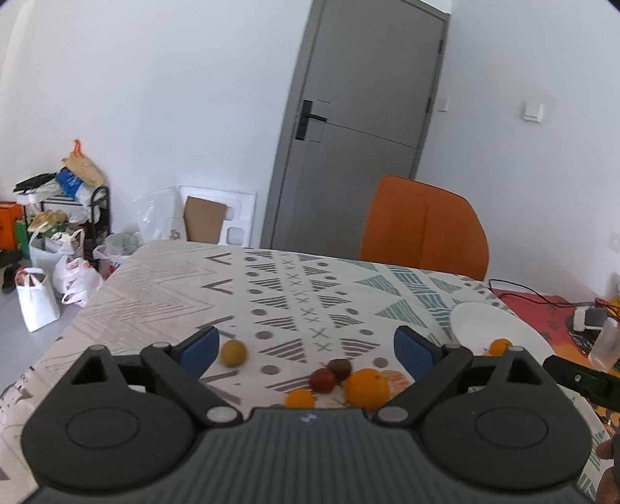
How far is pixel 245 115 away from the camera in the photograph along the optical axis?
1457mm

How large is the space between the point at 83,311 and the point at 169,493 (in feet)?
1.069

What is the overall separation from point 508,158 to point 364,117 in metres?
0.865

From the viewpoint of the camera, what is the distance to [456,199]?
872 mm

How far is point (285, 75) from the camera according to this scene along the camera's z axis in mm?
1400

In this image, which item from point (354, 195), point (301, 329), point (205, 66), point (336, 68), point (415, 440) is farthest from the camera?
point (354, 195)

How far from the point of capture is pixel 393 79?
1.491 m

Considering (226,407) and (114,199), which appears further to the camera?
(114,199)

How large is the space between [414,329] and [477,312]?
120 millimetres

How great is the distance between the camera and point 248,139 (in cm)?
151.6

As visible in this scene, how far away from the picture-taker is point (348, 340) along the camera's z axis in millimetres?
324

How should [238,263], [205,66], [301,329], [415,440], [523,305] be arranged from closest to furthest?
[415,440] → [301,329] → [238,263] → [523,305] → [205,66]

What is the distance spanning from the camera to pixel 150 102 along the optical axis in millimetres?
1308

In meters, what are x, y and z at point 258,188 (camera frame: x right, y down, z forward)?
(-0.294, -0.366, 1.636)

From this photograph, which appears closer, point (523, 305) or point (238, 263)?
point (238, 263)

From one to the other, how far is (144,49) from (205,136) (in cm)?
69.4

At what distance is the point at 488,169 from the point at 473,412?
1.400 meters

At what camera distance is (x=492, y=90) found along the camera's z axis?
1065mm

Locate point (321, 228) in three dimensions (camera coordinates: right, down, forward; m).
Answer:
(0.073, -0.143, 1.786)

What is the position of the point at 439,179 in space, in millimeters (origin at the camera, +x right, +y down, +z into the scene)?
(728, -414, 1510)

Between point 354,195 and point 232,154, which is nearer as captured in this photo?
point 232,154

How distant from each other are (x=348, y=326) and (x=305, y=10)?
1.715 metres

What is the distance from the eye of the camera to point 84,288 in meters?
1.066
